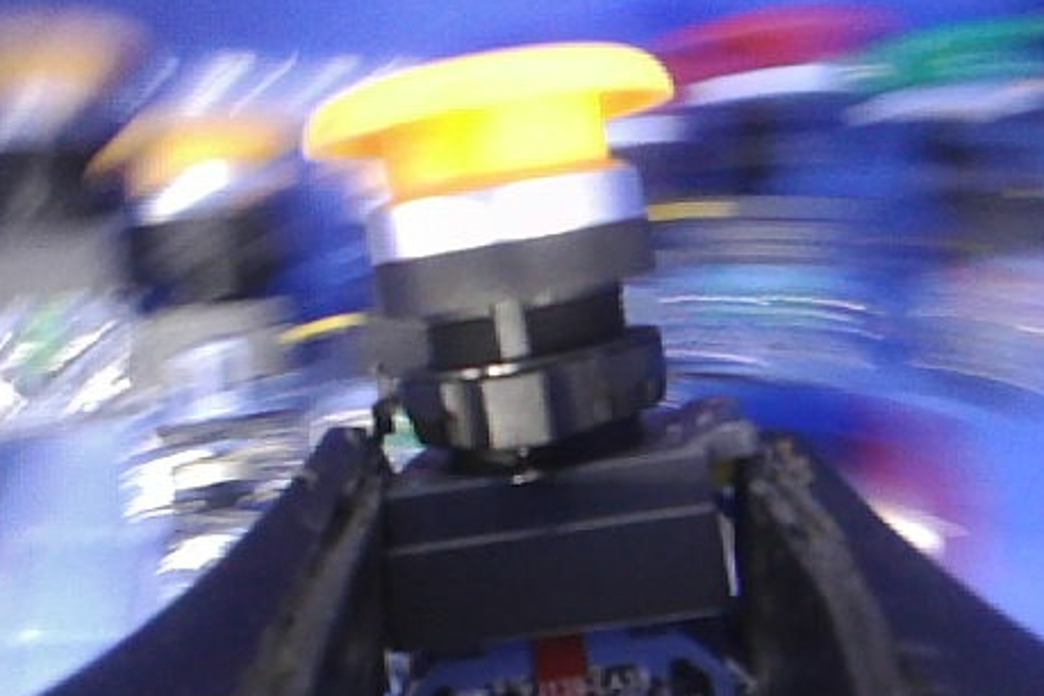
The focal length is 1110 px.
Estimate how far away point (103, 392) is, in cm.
23.7
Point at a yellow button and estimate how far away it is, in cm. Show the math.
Pixel: (474, 121)
Endpoints: (305, 151), (670, 85)
Size in the image = √((670 - 305)² + (151 - 85)²) = 371 px
Real size ≈ 3.5 cm
Distance from the camera = focal length · real size / size in the image = 1110 · 3.5 / 371 = 10.5 cm
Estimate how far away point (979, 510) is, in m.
0.266
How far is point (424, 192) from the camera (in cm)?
10.1
